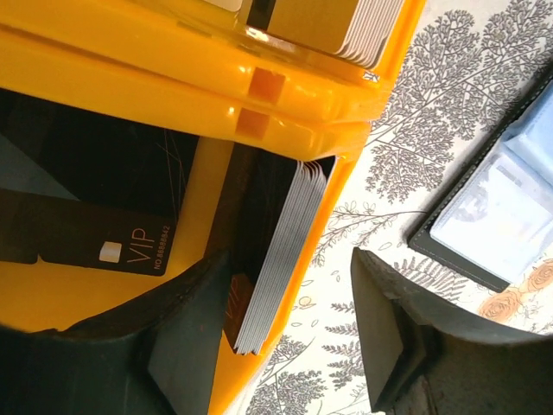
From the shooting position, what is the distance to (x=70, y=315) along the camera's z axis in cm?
15.5

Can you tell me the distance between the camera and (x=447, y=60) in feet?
0.56

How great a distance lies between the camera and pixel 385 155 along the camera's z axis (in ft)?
0.62

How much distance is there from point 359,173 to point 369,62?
9.8cm

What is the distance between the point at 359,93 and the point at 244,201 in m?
0.06

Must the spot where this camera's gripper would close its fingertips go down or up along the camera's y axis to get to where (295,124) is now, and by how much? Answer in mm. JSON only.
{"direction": "up", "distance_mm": 39}

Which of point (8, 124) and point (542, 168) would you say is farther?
point (542, 168)

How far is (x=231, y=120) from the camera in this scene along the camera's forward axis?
3.23 inches

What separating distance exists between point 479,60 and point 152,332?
0.609 ft

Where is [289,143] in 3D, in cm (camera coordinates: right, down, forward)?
(0.3, -1.5, 8.7)

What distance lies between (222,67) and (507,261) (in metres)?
0.24

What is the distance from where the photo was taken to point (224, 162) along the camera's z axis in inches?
5.84

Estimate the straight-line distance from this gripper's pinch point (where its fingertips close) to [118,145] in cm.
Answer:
8.6

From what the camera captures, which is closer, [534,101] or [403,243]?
[534,101]

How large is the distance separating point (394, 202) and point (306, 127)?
0.13 meters

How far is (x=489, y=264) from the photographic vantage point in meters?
0.23

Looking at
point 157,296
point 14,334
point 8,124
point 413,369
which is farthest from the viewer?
point 8,124

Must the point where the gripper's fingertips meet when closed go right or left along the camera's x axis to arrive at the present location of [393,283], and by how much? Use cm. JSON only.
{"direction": "right", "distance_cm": 2.6}

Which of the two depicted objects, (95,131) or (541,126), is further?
(541,126)

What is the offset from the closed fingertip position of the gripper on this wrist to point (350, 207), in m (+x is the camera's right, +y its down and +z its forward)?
(0.033, -0.020, 0.051)

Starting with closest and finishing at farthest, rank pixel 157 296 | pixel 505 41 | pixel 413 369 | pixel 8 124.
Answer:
pixel 413 369 → pixel 157 296 → pixel 8 124 → pixel 505 41

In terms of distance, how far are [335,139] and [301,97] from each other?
0.02m

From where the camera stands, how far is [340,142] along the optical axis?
9.6 centimetres

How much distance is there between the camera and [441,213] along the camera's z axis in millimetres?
206

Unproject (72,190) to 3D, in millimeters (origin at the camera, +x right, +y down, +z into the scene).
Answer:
(-86, -7, 162)

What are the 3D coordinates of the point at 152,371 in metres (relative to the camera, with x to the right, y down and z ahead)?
(-0.023, 0.030, 0.069)

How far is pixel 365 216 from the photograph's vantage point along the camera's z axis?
8.05 inches
